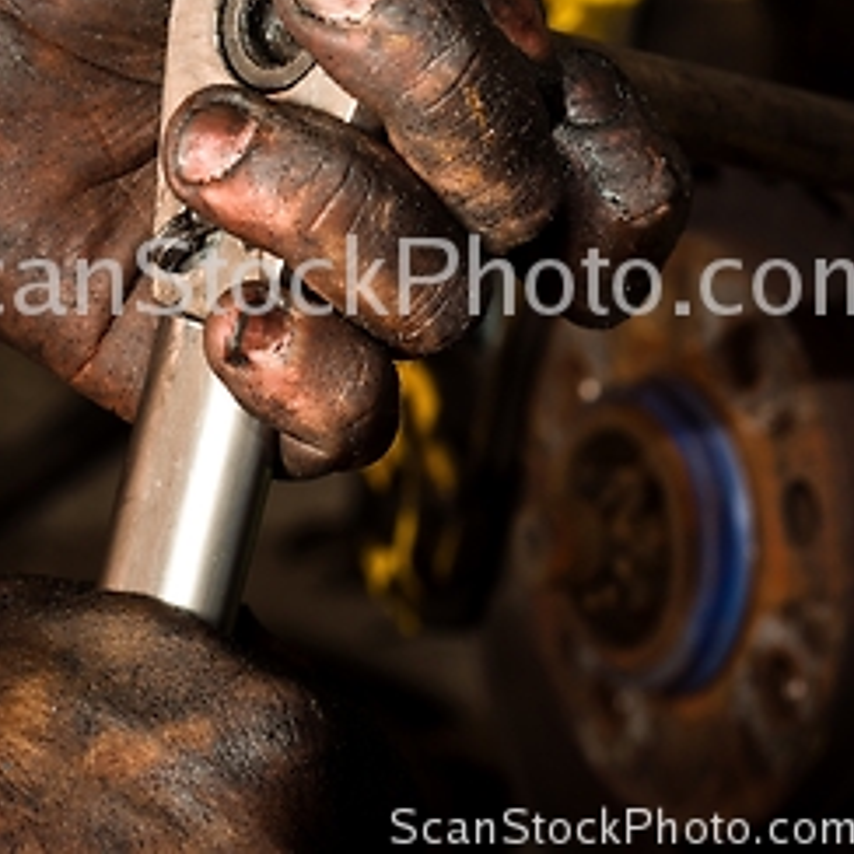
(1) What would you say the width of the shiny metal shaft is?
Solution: Best guess: 0.9 inches.
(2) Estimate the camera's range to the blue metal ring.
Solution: Maybe 20.0 inches.
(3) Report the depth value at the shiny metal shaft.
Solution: The shiny metal shaft sits about 12.6 inches away.
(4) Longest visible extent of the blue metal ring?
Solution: 2.9 inches.
